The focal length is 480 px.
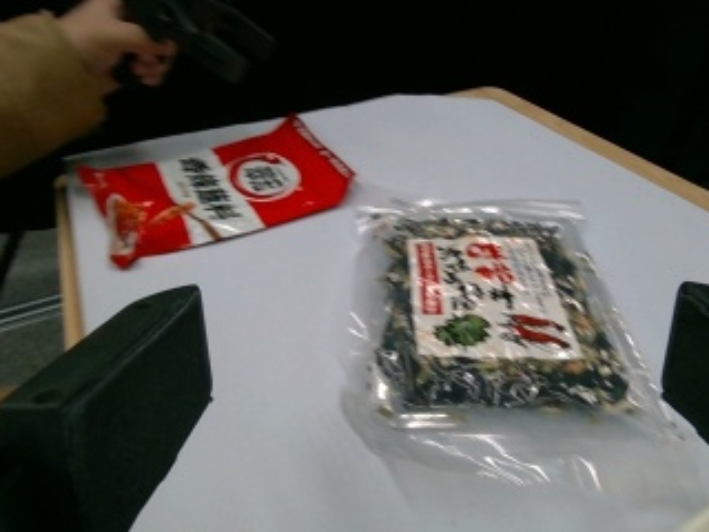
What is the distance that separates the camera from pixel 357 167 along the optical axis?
48.9 centimetres

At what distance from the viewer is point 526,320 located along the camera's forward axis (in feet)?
0.978

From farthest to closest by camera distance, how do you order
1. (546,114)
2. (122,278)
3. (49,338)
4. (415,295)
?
1. (49,338)
2. (546,114)
3. (122,278)
4. (415,295)

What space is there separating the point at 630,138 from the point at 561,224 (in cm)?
137.6

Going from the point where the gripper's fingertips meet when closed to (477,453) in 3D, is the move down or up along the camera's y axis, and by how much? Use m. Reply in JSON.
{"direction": "down", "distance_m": 0.091}

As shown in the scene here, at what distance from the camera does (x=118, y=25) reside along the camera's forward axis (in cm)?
42.8

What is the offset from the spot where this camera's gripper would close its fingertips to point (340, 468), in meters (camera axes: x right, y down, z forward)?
(-0.024, 0.097, 0.135)

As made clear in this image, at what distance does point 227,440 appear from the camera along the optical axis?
26.2 cm

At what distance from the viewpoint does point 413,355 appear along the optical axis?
0.278m

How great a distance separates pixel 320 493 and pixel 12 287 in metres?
1.451

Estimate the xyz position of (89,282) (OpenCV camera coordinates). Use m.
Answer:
(-0.192, 0.012, 0.367)

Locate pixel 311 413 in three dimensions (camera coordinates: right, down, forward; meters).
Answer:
(-0.023, 0.082, 0.272)

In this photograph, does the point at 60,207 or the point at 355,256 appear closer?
the point at 355,256

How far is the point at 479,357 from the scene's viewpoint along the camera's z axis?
0.277m

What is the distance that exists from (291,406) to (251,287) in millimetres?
109

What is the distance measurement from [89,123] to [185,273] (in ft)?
0.686

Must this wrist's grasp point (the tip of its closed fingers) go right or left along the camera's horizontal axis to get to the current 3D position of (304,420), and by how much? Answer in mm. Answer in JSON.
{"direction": "left", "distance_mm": 45}

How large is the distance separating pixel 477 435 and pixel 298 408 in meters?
0.100

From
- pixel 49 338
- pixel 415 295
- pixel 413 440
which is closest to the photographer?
pixel 413 440

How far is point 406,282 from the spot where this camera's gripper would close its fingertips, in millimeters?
217

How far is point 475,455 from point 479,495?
2.1cm

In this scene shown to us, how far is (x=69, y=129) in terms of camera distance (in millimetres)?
460

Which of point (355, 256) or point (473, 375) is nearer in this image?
point (473, 375)

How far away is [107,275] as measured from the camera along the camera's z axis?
0.372 m

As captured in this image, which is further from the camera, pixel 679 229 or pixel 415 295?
pixel 679 229

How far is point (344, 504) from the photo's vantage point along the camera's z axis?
232 mm

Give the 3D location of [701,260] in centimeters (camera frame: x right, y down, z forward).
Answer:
(27.8, -0.4, 36.3)
